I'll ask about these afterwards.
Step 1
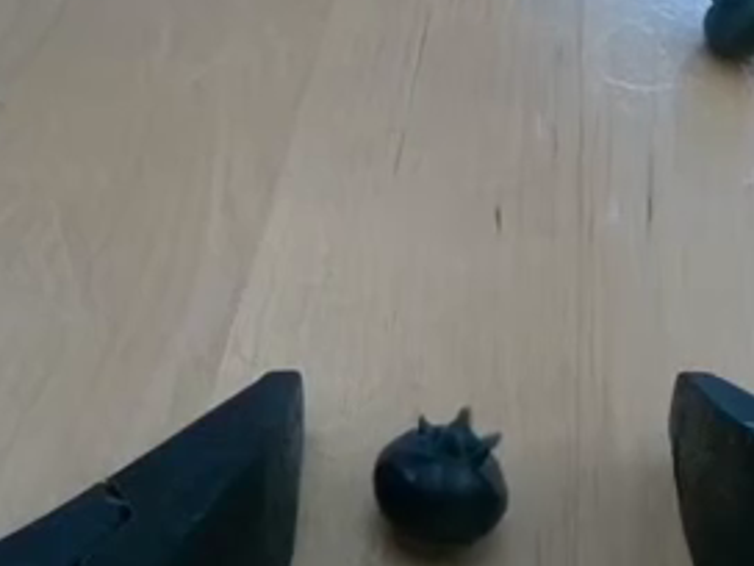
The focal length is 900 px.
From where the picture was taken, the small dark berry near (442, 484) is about ten centimetres away.
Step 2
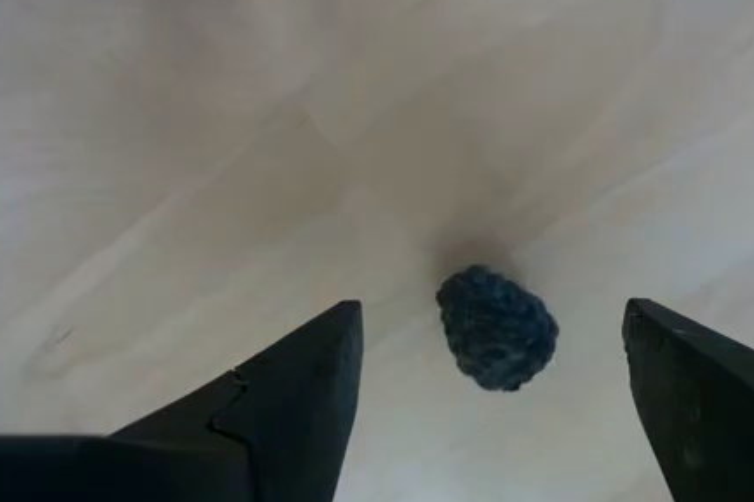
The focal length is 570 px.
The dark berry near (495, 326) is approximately three centimetres in width.
